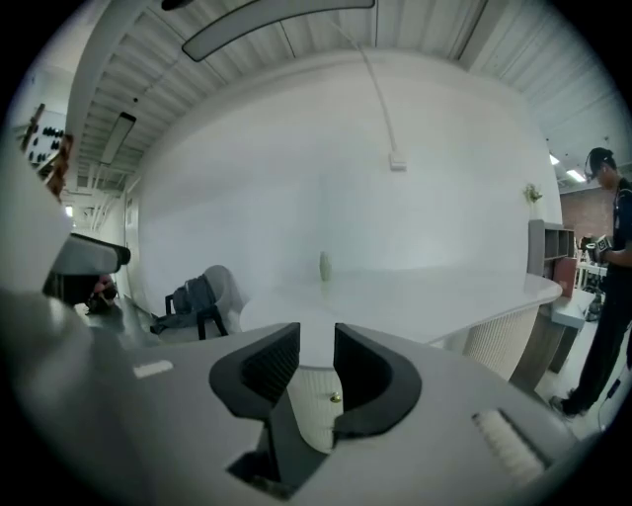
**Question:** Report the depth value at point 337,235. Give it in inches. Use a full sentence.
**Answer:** The camera is separated from point 337,235 by 31 inches.

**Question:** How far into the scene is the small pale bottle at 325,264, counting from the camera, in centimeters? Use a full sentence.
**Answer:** The z-distance from the camera to the small pale bottle at 325,264 is 64 centimeters.

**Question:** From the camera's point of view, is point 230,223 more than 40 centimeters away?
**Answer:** Yes

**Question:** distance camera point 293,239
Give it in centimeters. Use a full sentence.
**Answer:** Point 293,239 has a depth from the camera of 83 centimeters.

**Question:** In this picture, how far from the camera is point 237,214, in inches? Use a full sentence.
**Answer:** Relative to the camera, point 237,214 sits at a depth of 35 inches.

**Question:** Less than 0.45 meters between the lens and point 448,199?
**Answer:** No

